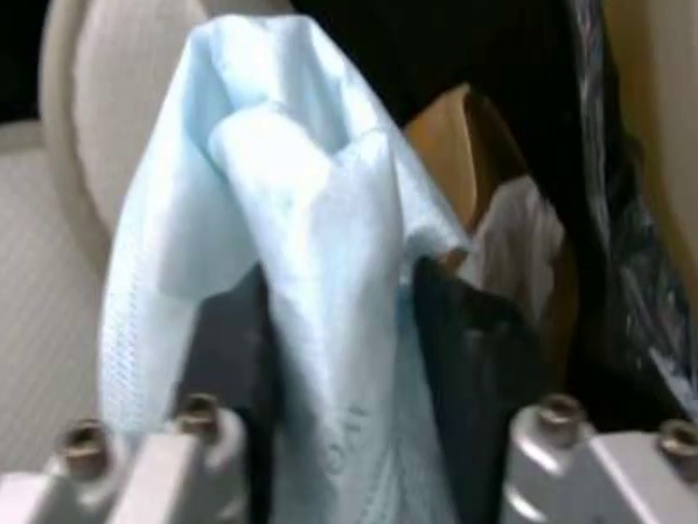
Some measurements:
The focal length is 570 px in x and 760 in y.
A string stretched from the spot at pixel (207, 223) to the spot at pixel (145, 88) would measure 81 millimeters.
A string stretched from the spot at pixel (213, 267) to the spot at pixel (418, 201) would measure 47 millimeters.
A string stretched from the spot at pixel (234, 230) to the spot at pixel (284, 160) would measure 19 millimeters.
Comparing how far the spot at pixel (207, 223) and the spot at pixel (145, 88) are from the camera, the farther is the spot at pixel (145, 88).
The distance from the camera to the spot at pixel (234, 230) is 124 millimeters.
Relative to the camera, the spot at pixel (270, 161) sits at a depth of 114 millimeters.
